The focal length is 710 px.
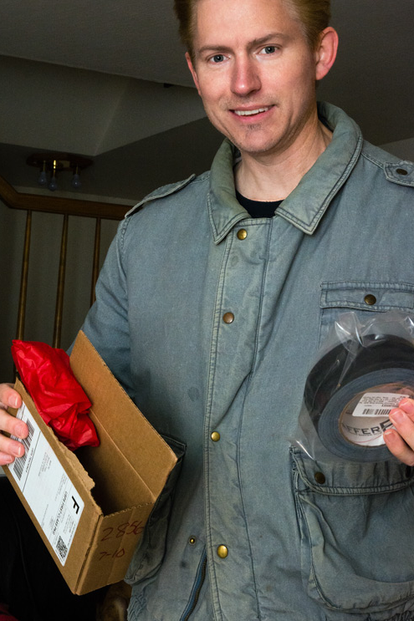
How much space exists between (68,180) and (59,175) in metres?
0.18

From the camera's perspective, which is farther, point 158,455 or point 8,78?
point 8,78

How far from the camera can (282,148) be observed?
104cm

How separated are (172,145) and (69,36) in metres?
1.61

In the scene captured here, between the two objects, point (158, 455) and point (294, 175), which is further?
point (294, 175)

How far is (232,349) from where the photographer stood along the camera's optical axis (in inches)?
39.0

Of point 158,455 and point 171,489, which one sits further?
point 171,489

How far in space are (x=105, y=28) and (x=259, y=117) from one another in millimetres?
1902

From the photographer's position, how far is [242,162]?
1184 millimetres

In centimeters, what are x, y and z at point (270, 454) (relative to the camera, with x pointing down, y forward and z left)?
(19, 95, -8)

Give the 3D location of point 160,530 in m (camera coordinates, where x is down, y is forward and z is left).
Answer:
(0.33, 1.07, 0.07)

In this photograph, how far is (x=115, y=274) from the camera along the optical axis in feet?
3.98

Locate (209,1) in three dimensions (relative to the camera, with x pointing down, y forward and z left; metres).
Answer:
(-0.44, 0.99, 0.00)

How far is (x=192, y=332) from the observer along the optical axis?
1061 mm

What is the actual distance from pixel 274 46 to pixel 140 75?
2.30m

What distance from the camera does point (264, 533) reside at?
3.11ft

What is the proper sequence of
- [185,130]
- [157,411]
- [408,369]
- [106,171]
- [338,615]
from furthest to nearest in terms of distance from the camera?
[106,171]
[185,130]
[157,411]
[338,615]
[408,369]

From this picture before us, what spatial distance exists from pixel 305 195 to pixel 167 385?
350mm

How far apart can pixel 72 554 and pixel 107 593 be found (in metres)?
2.15

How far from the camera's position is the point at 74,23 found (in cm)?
264

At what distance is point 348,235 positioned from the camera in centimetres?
98

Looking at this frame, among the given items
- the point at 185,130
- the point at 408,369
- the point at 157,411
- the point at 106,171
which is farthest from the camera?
the point at 106,171

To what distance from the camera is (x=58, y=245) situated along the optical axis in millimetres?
5623
